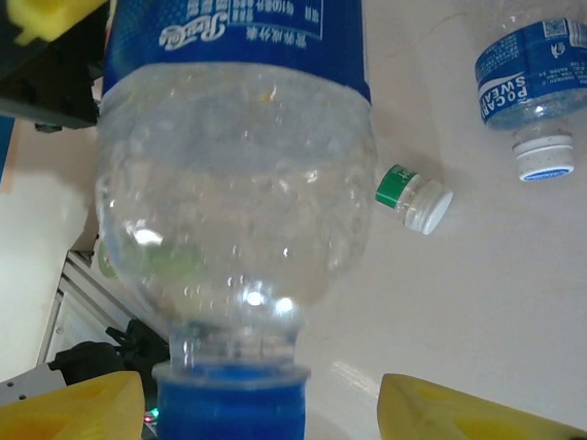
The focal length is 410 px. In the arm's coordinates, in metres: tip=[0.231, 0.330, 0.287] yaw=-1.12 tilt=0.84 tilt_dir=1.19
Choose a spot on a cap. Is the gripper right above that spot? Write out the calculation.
Cap: at (229, 433)
Spot straight below the gripper: (472, 324)
Error right in the image ≈ 0.003 m
Error up in the image ≈ -0.005 m
Image right, in the arm's axes = (cos(yaw), sin(yaw)) = (cos(-1.12), sin(-1.12)) = (0.436, -0.900)
Image up, in the arm's axes = (-sin(yaw), cos(yaw)) = (0.900, 0.436)
Move = error right * image right + error up * image up = 0.003 * (0.436, -0.900) + (-0.005) * (0.900, 0.436) = (-0.003, -0.005) m
Goal = tip + move = (0.231, 0.330) + (-0.003, -0.005) = (0.228, 0.325) m
Distance to move = sqrt((-0.003)^2 + (-0.005)^2) = 0.006 m
Lined up (within 0.02 m)? 0.006 < 0.02, so yes
